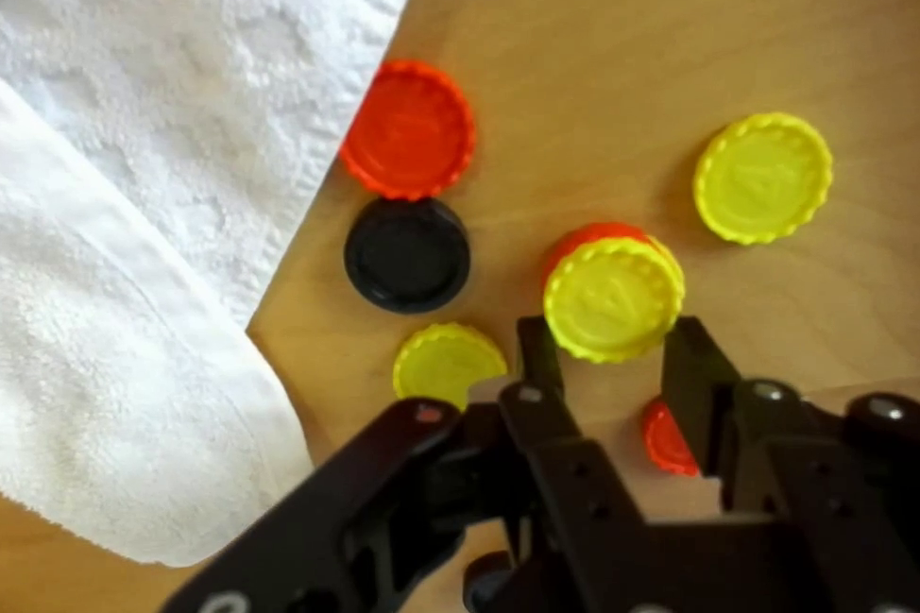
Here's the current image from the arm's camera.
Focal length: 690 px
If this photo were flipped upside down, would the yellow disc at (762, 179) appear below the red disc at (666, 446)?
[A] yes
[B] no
A
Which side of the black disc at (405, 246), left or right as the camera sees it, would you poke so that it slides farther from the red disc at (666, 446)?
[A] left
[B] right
B
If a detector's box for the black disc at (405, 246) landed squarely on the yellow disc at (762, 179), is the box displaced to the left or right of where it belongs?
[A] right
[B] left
A
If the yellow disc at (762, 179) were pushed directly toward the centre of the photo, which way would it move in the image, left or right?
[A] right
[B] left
B
